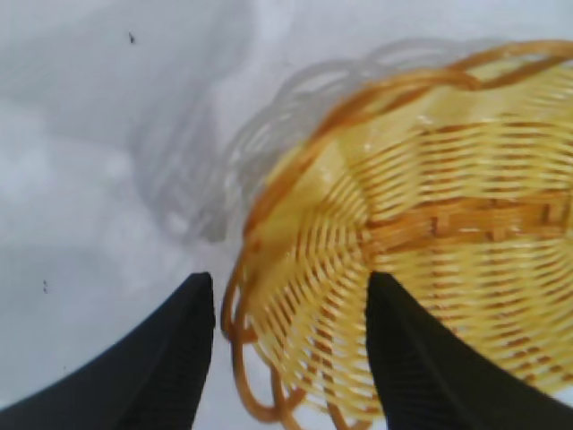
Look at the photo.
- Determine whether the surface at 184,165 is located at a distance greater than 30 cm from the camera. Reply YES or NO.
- NO
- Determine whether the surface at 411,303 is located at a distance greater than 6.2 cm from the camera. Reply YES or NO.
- YES
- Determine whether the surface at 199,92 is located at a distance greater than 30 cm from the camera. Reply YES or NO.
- NO
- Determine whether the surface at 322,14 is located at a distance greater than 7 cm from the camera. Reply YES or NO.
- YES
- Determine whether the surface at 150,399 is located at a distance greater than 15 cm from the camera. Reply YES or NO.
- NO
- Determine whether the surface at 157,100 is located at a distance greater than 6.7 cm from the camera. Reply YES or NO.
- YES
